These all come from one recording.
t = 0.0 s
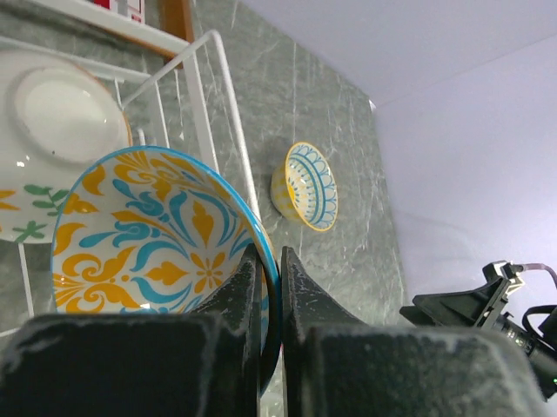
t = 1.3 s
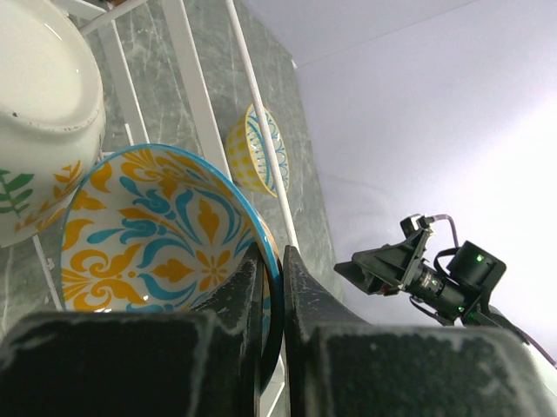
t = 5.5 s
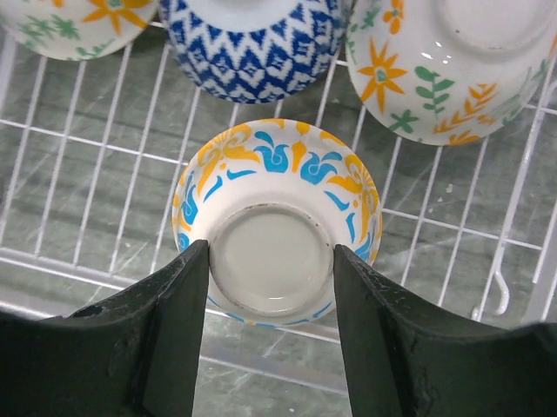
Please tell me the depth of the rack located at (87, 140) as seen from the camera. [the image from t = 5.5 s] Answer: 26.4 centimetres
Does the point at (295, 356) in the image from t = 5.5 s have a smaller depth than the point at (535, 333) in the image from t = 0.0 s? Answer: Yep
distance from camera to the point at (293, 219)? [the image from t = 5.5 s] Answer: 13.9 centimetres
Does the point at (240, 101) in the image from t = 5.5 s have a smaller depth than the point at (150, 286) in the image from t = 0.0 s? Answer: Nope
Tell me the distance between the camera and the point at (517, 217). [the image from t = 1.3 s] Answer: 74.0 centimetres
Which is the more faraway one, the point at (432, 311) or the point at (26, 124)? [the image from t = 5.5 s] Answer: The point at (26, 124)
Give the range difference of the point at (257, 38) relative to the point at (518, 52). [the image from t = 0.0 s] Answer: -19.7 centimetres
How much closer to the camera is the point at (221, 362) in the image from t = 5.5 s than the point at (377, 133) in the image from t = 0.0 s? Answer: 61.0 centimetres
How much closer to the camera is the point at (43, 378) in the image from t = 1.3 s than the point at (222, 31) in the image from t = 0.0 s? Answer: 43.1 centimetres
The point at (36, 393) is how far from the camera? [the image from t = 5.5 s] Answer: 4.6 centimetres
